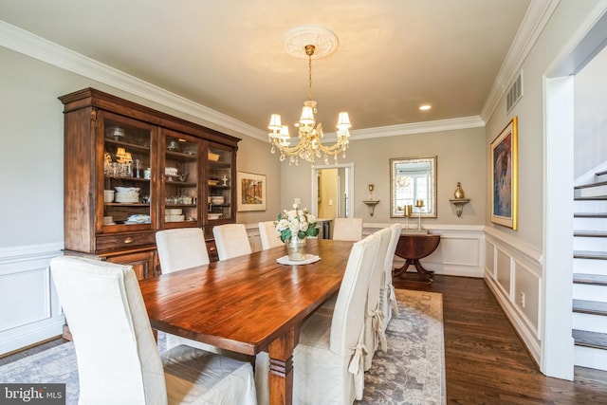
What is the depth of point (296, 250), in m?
2.381
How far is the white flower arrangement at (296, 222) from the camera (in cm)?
230.7
